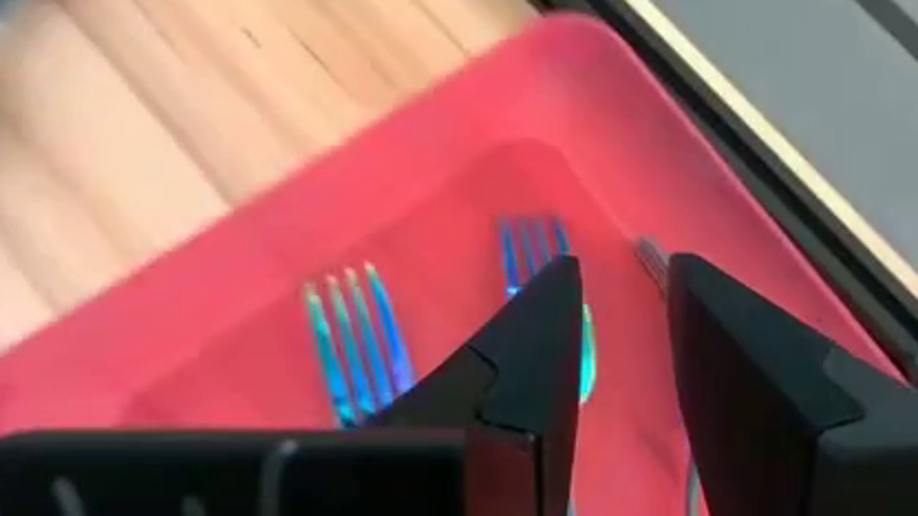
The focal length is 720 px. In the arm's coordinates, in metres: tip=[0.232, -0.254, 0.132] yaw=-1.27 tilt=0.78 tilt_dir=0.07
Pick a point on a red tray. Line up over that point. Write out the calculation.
Red tray: at (195, 307)
Going straight down, the gripper lands at: (506, 373)
Offset right in the image: about -0.096 m
Offset up in the image: about 0.016 m
Image right, in the arm's axes = (cos(yaw), sin(yaw)) = (cos(-1.27), sin(-1.27)) = (0.296, -0.955)
Image up, in the arm's axes = (-sin(yaw), cos(yaw)) = (0.955, 0.296)
Move = offset right * image right + offset up * image up = -0.096 * (0.296, -0.955) + 0.016 * (0.955, 0.296) = (-0.013, 0.096) m
Target = tip + move = (0.232, -0.254) + (-0.013, 0.096) = (0.219, -0.158) m
Length of the move = sqrt((-0.013)^2 + 0.096^2) = 0.097 m
Lined up already (within 0.02 m)? 0.097 >= 0.02, so no
